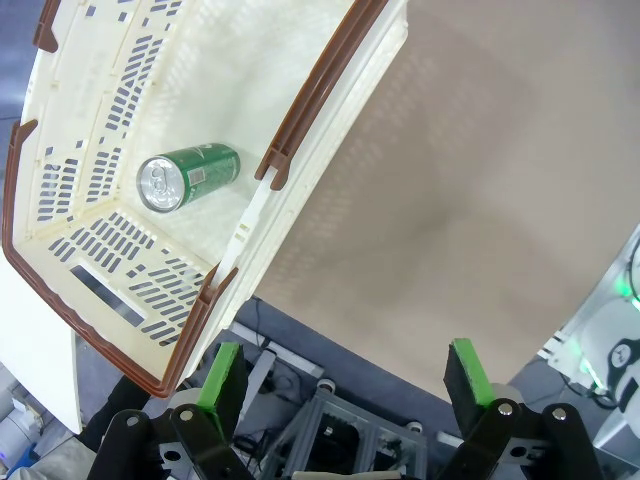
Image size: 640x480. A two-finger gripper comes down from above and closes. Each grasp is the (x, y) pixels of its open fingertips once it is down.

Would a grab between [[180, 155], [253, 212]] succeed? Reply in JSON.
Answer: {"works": false, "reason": "finger_hits_object"}

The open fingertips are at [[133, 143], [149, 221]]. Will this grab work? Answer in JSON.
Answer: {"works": false, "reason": "misses"}

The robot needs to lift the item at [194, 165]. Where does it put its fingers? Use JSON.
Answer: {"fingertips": [[165, 142], [189, 215]]}

